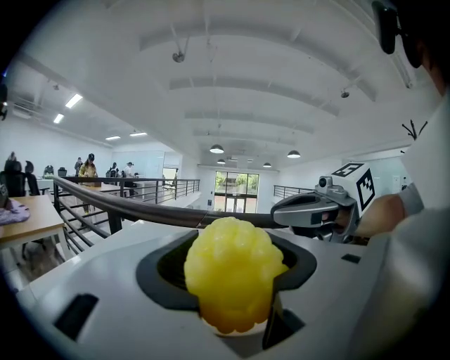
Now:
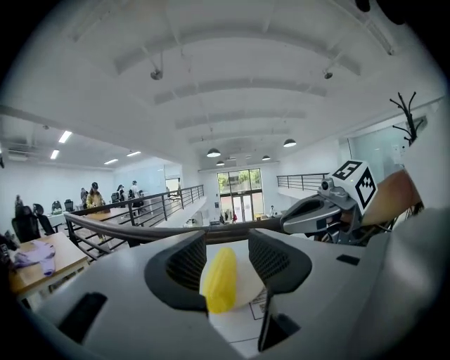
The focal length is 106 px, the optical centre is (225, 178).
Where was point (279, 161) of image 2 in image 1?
[279, 171]
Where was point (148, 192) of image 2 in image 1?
[144, 175]
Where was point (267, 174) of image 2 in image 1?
[265, 182]
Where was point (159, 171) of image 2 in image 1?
[158, 158]
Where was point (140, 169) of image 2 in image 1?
[140, 151]
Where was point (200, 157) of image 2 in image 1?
[202, 151]
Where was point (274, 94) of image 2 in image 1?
[288, 103]
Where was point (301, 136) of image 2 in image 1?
[306, 150]
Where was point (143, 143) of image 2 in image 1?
[150, 124]
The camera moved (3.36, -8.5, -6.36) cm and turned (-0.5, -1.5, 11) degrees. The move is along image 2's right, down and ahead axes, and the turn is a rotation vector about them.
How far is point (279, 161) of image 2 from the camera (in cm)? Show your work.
Same point in image 1: (279, 171)
Lens distortion: small
Corrected for the turn = (279, 171) rotated by (0.5, 1.5, -11) degrees = (280, 159)
Parallax in y = 159 − 161 = -2 px, too small to triangulate
Estimated depth ≈ 718.4 cm
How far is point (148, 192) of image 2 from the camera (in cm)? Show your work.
Same point in image 1: (144, 175)
Lens distortion: too large to triangulate
Estimated depth ≈ 461.8 cm
